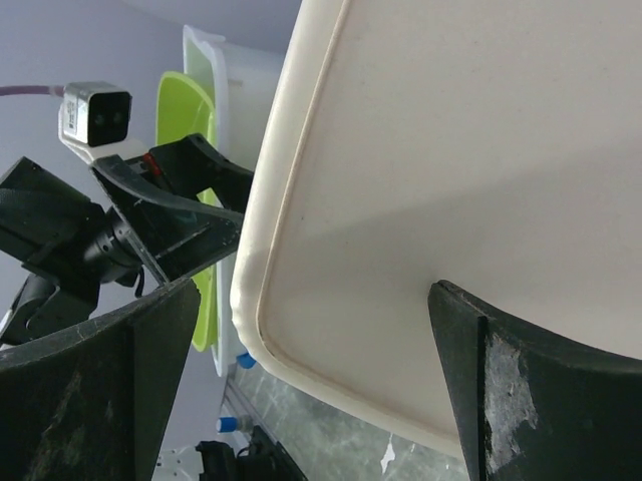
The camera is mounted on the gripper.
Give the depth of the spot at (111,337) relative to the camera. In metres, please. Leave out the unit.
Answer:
0.09
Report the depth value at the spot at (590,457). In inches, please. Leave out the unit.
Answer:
3
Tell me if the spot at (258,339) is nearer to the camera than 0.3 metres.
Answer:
Yes
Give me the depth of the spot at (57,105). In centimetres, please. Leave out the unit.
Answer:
68
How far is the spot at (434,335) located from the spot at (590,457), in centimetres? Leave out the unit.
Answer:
8
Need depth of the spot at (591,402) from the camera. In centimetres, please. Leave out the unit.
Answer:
6
